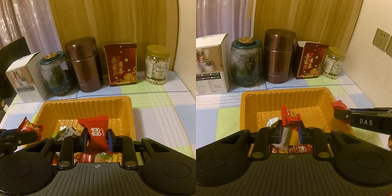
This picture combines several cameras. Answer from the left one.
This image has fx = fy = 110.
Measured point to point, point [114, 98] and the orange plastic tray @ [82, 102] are 89mm apart.
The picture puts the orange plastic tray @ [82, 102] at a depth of 316mm.
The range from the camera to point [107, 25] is 361mm.
